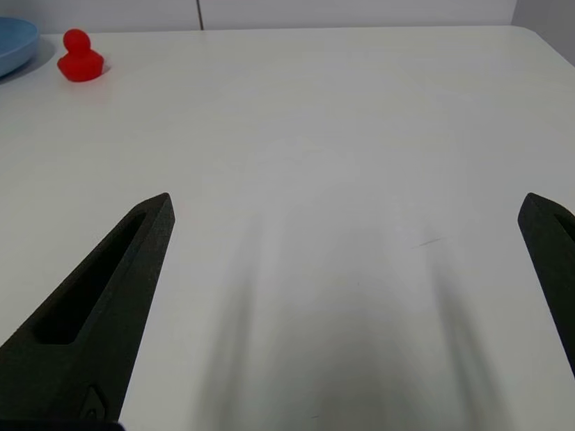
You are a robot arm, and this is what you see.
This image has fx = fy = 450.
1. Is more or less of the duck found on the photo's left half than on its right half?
More
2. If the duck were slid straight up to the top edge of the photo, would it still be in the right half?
No
